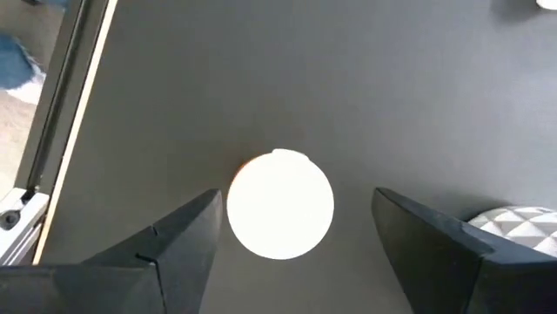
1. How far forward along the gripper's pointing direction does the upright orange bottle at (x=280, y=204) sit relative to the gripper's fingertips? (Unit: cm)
About 0.5 cm.
